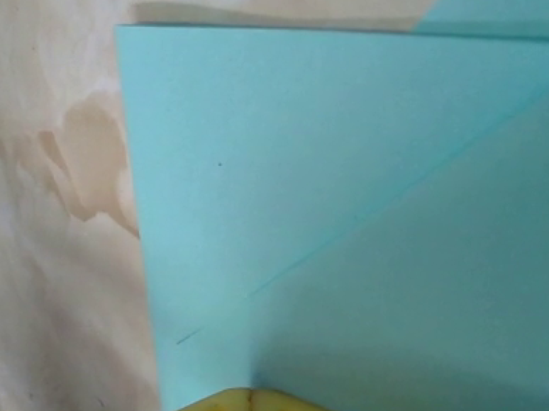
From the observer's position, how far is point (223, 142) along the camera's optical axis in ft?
0.27

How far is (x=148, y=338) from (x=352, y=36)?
0.271 ft

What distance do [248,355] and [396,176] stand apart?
44mm

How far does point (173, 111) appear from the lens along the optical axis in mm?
87

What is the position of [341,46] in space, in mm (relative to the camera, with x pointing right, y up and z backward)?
(7, 18, -62)

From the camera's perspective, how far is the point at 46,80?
4.76 inches

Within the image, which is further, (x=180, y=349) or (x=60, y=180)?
(x=60, y=180)

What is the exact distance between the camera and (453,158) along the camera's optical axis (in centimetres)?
5.6

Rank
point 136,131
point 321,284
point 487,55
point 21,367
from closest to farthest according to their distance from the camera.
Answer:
point 487,55 → point 321,284 → point 136,131 → point 21,367

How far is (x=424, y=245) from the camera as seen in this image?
0.202 ft

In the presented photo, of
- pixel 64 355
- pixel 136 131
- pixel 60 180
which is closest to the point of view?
pixel 136 131

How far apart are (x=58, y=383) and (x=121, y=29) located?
12.7 centimetres

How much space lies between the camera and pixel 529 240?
53 millimetres

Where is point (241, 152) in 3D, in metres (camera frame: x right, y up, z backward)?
(-0.005, 0.007, -0.079)

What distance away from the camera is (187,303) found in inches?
3.97

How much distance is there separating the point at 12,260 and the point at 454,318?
6.08 inches

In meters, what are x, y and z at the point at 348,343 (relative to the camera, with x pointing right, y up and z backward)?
(0.010, -0.018, -0.074)

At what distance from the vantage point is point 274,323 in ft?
0.28

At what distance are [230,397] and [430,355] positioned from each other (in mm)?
34

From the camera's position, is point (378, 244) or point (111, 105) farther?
point (111, 105)

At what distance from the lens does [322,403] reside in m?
0.08
